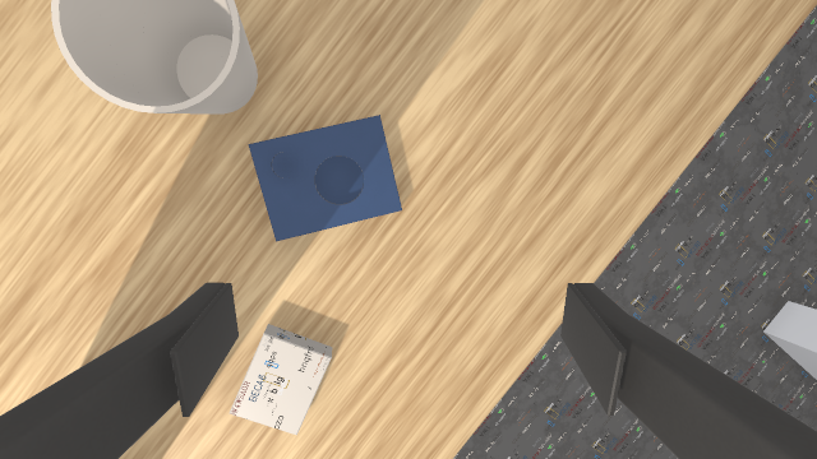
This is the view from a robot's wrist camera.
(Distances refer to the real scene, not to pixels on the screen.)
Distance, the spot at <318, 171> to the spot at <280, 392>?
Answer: 16.2 cm
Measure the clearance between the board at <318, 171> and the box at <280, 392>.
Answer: 6.5 cm
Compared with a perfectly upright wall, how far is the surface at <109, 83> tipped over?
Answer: 6°
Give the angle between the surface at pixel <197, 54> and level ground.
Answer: 0°
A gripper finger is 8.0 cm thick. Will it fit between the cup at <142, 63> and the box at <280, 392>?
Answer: yes
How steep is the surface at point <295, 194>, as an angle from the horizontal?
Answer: 0°
